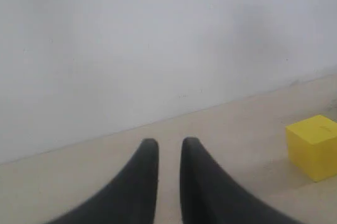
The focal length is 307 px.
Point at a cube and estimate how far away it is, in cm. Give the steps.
Location: (320, 146)
Edge pixels: (311, 116), (331, 176)
Apparent size = sqrt((331 - 311)^2 + (176 - 116)^2) = 63 px
True size: about 8.7 cm
Depth = focal length * true size / apparent size = 307 * 8.7 / 63 = 42.4 cm
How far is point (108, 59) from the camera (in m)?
0.636
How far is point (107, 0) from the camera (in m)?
0.600
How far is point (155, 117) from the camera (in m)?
0.696
